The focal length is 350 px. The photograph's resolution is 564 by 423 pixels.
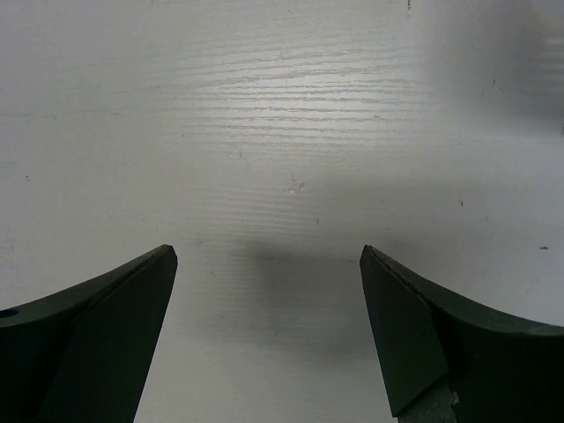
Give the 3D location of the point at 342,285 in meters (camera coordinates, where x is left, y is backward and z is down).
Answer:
(-0.037, -0.213, 0.042)

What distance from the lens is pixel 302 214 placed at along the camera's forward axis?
0.208 metres

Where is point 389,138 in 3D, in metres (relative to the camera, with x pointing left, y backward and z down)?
(-0.060, -0.193, -0.044)

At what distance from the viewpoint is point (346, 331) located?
21.8 centimetres

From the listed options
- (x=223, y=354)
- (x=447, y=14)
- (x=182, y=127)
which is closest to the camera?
(x=447, y=14)

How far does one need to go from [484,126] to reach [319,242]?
11.1 centimetres

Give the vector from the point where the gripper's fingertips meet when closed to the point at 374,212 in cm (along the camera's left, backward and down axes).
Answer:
(-6.0, -5.2, -1.9)

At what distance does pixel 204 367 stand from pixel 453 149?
21.1cm

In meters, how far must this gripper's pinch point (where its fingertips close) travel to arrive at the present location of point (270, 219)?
0.064

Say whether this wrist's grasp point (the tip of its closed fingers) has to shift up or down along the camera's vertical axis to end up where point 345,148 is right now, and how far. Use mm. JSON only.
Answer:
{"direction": "up", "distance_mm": 56}

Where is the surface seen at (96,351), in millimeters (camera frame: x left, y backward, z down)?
(47, -87, 34)

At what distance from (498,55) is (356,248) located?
0.127 meters

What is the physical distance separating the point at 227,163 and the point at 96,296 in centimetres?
13.2

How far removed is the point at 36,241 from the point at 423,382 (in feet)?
0.852

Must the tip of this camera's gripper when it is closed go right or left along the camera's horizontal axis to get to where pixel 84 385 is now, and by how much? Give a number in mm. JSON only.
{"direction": "left", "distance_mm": 41}

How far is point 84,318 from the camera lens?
0.081 meters

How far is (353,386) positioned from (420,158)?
5.93 inches

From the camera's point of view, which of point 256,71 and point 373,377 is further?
point 373,377

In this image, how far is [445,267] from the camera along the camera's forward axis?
201mm

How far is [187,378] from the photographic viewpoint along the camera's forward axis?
0.242m

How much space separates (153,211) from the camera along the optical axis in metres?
0.222

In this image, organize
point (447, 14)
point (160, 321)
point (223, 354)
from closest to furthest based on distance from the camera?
point (160, 321)
point (447, 14)
point (223, 354)

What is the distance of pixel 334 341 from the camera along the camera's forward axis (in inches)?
8.68

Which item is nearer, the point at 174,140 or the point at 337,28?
the point at 337,28

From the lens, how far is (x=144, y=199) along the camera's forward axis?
22.2 cm

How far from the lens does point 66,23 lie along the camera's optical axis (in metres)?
0.207
